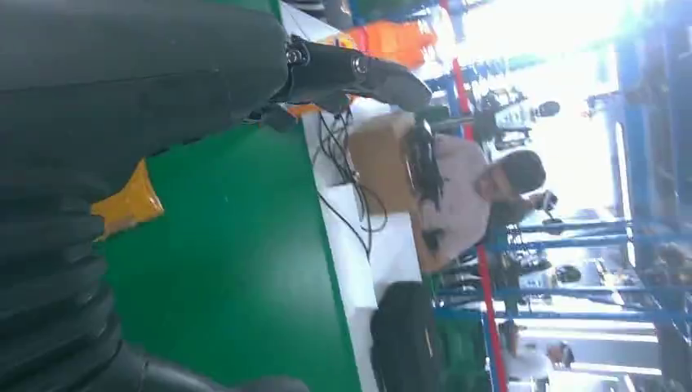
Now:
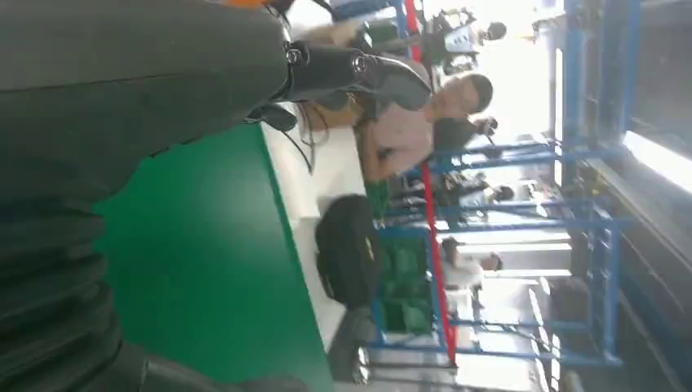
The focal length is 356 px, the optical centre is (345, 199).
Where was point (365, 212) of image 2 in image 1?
[424, 301]
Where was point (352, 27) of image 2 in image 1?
[412, 117]
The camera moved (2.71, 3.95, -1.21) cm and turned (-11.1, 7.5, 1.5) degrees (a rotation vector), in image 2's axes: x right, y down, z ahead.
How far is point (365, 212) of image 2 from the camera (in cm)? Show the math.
Match in image 1: (424, 301)
Lens distortion: small
Without the rotation = (424, 301) rotated by (11.1, -7.5, -1.5) degrees = (376, 227)
Parallax in y = 227 - 212 = 15 px
Pixels from centre = 227 - 199 = 28 px
Depth = (focal length · move down - pixels from centre · move ahead) / parallax = (356 · 3.95 - 28 · (-1.21)) / 15 = (1406.2 - (-33.88)) / 15 = 1440.08 / 15 = 96.0 cm
